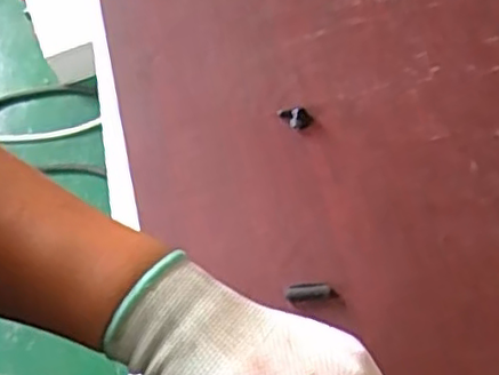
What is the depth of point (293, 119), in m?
0.732
